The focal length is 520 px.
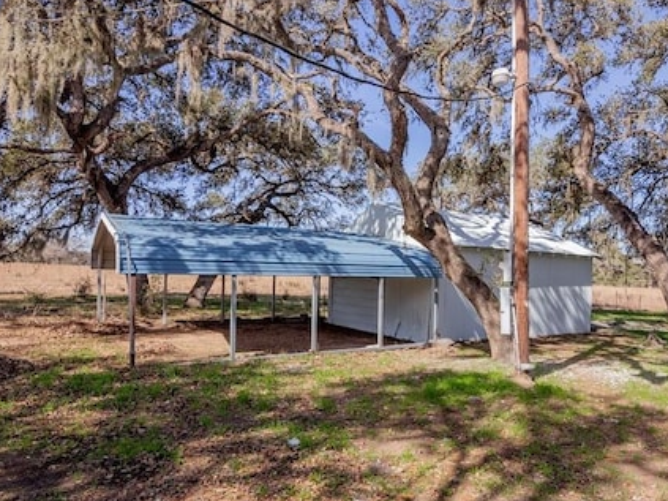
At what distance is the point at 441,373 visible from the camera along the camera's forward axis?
8416mm

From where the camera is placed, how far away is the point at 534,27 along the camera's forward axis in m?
11.5

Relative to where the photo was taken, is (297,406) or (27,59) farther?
(27,59)

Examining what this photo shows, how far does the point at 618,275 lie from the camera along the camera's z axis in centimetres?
3591

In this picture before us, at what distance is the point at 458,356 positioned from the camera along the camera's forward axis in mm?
10293

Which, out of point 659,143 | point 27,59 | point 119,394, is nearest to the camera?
point 119,394

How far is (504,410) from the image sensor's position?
6276 mm

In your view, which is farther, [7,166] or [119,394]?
[7,166]

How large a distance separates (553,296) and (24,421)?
12875 millimetres

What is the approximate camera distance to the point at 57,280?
3329 centimetres

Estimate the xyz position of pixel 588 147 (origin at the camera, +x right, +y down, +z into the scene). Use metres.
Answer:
(6.14, -2.46, 12.11)

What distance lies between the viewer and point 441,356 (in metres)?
10.3

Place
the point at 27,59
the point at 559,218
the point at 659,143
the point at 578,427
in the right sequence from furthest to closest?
the point at 559,218
the point at 659,143
the point at 27,59
the point at 578,427

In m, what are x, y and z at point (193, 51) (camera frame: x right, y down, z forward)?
(-2.42, -3.46, 9.48)

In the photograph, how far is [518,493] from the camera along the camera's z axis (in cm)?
399

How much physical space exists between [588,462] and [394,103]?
22.9ft

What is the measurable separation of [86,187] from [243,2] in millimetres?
10546

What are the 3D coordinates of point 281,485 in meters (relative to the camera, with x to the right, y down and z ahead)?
(-0.42, 1.94, 4.19)

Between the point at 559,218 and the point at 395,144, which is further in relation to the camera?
the point at 559,218

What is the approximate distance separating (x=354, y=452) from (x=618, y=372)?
19.8 feet

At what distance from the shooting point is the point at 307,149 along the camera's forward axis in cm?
1655

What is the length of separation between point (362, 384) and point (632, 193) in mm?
11815

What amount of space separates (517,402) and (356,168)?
1240cm
